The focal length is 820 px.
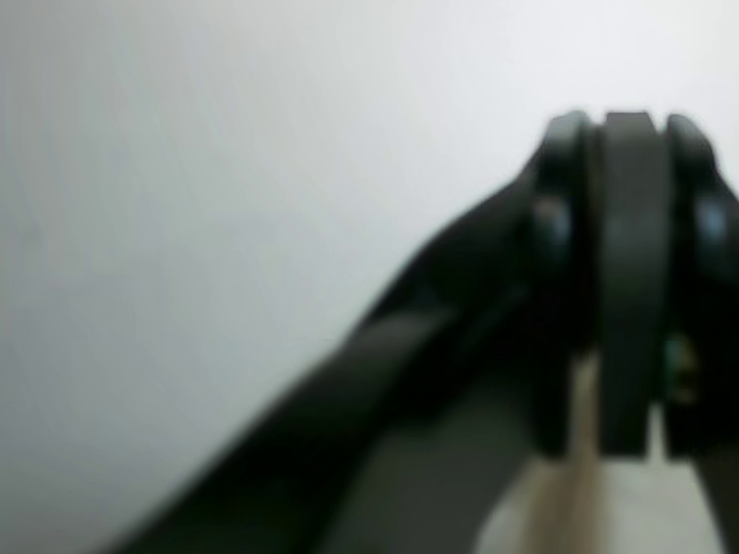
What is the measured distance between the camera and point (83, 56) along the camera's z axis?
0.590 feet

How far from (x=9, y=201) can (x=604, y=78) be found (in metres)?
0.119

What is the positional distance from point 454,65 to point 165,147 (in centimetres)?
5.9

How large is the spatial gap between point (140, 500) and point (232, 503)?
0.116 metres

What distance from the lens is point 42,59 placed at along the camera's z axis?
181 millimetres

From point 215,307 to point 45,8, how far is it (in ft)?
0.223

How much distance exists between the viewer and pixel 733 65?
0.163 meters

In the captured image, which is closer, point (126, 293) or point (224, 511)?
point (224, 511)

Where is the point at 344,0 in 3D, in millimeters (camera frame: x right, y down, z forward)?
(-5, -57, 174)

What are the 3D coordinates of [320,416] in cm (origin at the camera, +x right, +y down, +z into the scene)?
(-0.3, 1.1, 7.2)

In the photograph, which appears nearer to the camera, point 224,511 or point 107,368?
point 224,511

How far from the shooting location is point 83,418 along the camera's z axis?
0.579 feet

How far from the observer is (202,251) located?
175mm

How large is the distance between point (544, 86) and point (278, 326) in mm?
73

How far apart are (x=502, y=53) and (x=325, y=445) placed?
0.400ft

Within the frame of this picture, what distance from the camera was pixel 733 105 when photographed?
0.163 m

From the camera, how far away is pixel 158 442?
0.175 metres

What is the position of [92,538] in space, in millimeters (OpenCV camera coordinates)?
(-48, 48, 175)

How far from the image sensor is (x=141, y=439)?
17.5 cm

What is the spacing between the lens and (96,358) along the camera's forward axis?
177 mm
